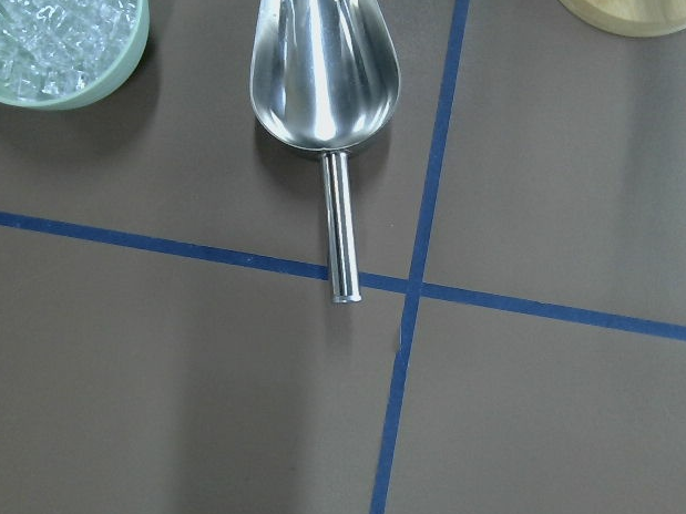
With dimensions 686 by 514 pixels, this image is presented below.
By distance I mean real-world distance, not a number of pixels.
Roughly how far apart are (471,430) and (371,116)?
0.225m

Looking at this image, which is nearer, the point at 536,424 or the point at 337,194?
the point at 337,194

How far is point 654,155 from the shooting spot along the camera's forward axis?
36.1cm

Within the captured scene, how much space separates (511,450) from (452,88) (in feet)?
0.846

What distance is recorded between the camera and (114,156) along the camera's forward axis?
1.210 feet

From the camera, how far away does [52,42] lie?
337mm

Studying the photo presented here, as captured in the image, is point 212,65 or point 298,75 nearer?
point 298,75

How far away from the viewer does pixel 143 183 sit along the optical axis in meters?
0.368

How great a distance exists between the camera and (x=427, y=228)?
362 mm

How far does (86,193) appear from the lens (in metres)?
0.368

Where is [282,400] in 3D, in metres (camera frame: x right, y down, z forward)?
(-0.043, 0.101, 0.360)

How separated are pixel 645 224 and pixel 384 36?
0.223 m

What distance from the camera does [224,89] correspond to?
36.9 centimetres

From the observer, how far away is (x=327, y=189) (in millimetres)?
319

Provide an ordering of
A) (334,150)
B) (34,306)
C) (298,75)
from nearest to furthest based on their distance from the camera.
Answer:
(334,150), (298,75), (34,306)

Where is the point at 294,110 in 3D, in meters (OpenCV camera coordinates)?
(-0.032, -0.098, 0.341)

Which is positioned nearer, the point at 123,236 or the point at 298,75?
the point at 298,75

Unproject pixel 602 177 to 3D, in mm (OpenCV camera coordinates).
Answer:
(183, -56, 362)

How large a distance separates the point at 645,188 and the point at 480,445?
0.704ft

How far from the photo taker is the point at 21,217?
0.368 m

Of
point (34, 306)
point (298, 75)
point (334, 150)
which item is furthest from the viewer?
point (34, 306)

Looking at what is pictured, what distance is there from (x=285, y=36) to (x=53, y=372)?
11.24 inches

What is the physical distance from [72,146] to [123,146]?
0.123 ft
